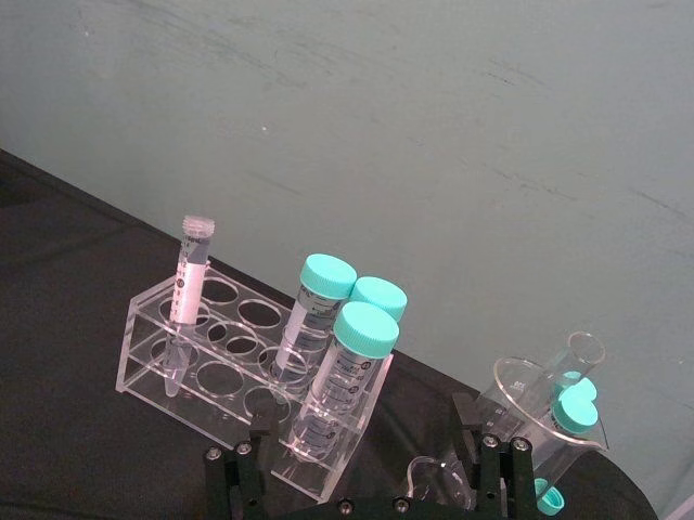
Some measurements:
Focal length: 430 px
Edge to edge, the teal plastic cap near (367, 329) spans 32 millimeters.
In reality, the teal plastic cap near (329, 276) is 31 millimeters wide.
